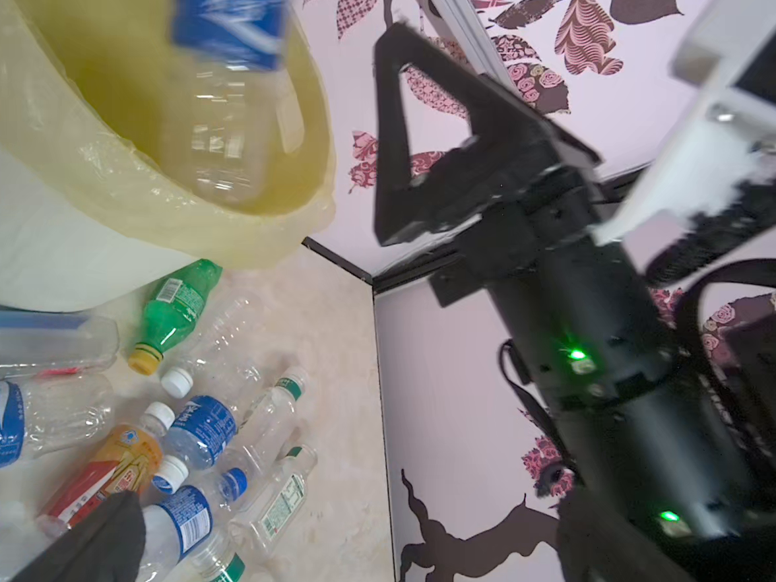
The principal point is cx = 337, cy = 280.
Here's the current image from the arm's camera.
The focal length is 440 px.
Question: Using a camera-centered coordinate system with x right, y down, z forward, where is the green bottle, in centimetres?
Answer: -19.3, 4.4, 49.5

